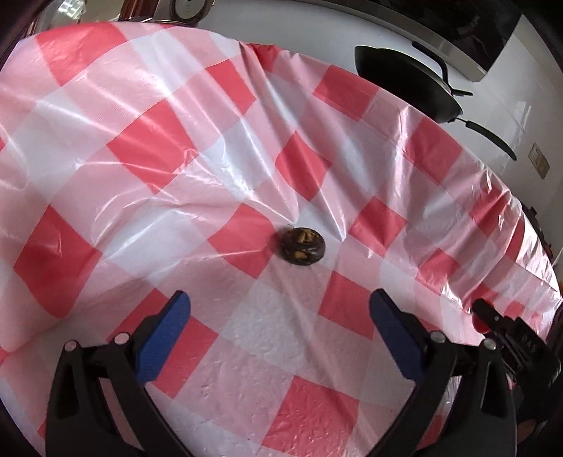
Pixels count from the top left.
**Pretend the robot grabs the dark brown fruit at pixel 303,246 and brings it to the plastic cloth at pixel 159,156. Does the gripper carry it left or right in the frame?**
Left.

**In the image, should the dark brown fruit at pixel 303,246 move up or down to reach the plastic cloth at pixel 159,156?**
Up.

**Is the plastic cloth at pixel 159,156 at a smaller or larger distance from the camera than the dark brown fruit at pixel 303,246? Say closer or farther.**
Closer.

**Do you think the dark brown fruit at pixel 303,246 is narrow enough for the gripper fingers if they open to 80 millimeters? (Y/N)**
Y.

